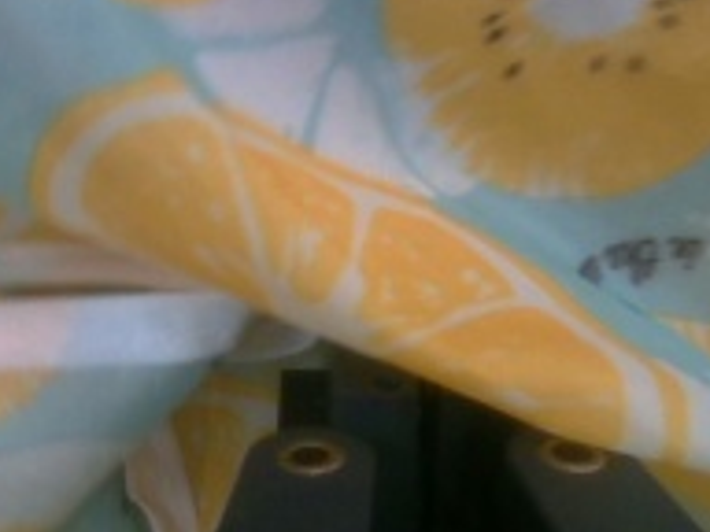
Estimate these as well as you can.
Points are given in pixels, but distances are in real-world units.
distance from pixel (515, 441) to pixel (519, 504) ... 8 mm
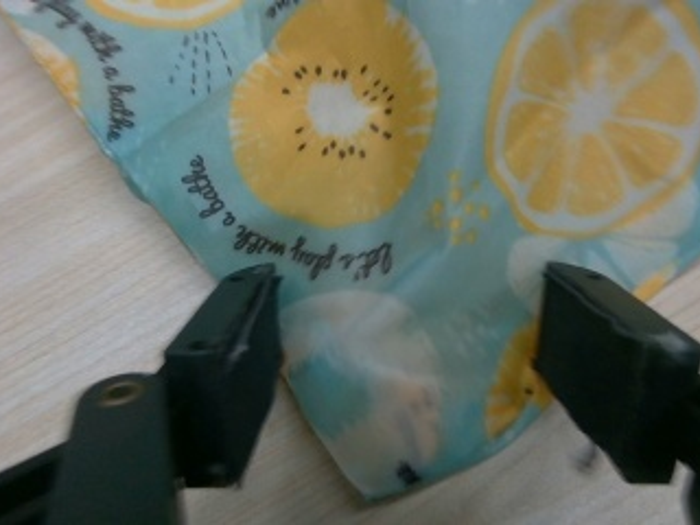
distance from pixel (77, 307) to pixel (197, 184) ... 47 mm
